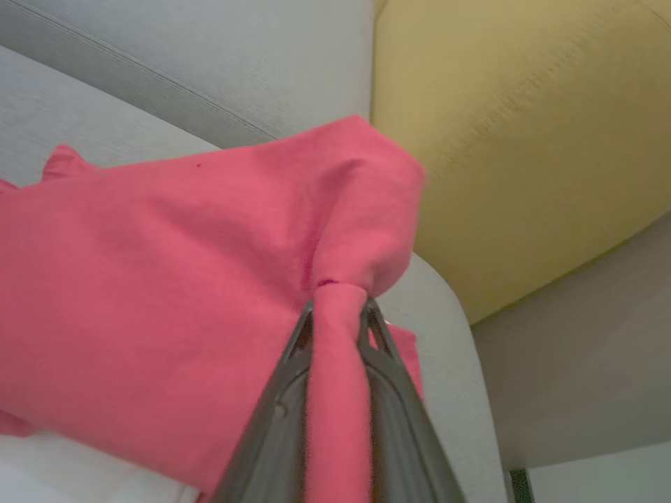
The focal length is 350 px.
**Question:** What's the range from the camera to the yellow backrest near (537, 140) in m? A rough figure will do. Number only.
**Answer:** 0.38

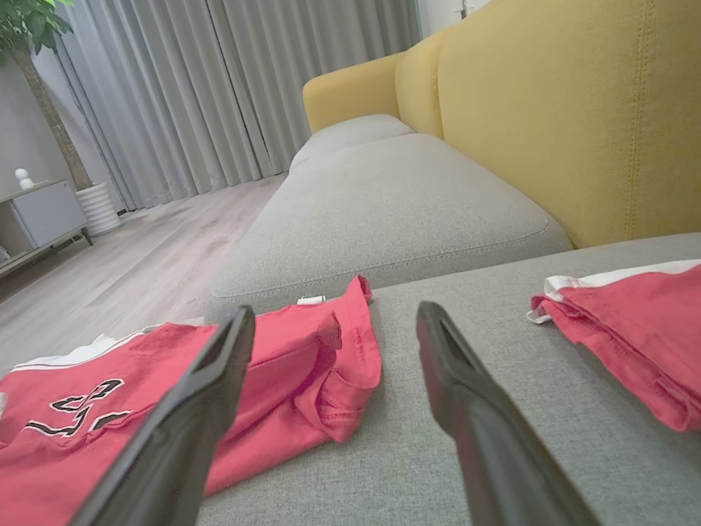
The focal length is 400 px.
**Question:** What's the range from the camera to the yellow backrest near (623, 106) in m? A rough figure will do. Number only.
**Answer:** 0.47

